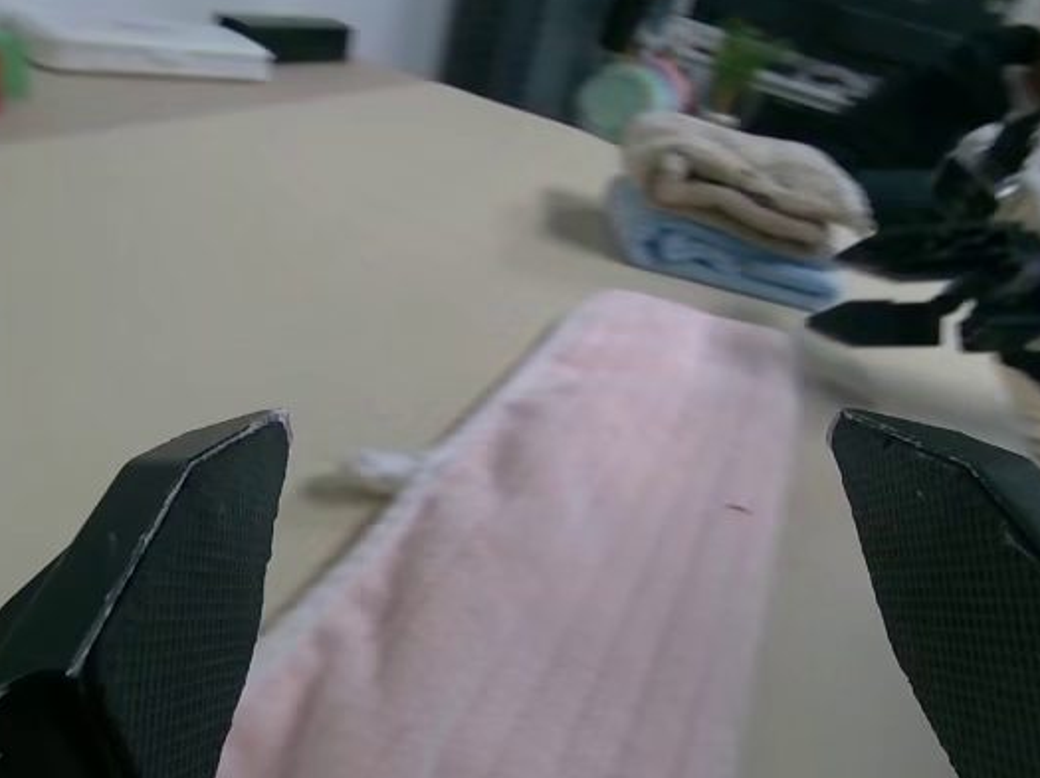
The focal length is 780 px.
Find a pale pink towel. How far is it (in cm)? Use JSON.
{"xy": [520, 664], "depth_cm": 20.3}
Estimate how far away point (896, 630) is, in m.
0.086
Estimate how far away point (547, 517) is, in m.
0.259
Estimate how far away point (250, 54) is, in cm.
70.3
